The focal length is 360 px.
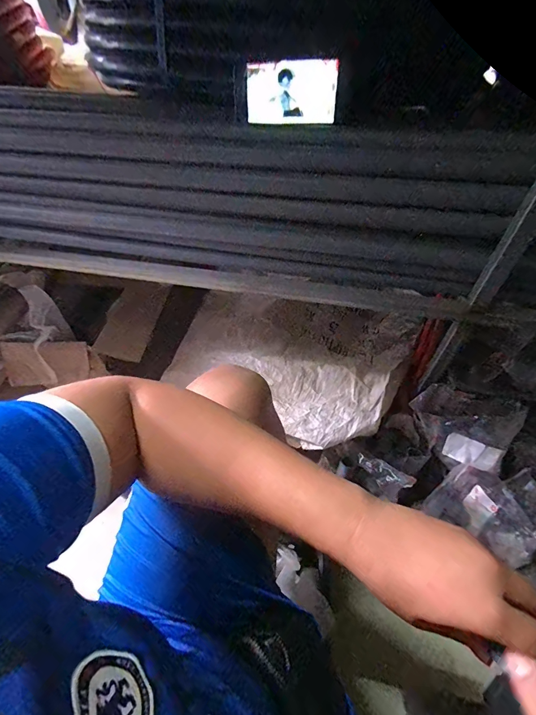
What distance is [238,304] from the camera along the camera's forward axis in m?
0.906

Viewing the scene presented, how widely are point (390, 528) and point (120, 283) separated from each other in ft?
2.945

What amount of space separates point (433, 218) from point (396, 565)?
1.563 ft

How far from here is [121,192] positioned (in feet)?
1.950

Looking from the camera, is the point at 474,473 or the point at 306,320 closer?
the point at 474,473

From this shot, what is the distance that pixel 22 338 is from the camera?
0.837 metres

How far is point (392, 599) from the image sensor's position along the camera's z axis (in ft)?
0.814

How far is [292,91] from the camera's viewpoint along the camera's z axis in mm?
508

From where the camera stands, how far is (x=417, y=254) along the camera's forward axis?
1.828ft

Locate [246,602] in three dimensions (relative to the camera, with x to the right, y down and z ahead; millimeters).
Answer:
(-24, 273, 397)

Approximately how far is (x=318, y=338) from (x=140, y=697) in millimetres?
697

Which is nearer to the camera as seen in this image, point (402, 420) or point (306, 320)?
point (402, 420)

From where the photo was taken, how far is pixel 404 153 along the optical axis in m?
0.495

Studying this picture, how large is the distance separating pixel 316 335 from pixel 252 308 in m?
0.174

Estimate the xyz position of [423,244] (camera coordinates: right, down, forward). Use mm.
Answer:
(240, -175, 549)

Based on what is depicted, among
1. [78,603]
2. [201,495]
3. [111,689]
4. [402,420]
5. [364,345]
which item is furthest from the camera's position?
[364,345]

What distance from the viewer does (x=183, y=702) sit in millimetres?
240

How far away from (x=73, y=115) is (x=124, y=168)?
0.121 meters

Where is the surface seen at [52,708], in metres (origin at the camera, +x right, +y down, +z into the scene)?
(-0.099, 0.161, 0.164)

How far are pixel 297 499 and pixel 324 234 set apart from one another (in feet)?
1.395

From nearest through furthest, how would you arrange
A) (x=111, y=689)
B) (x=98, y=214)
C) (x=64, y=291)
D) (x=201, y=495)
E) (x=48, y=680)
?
(x=48, y=680), (x=111, y=689), (x=201, y=495), (x=98, y=214), (x=64, y=291)

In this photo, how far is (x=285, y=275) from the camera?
61.0 cm
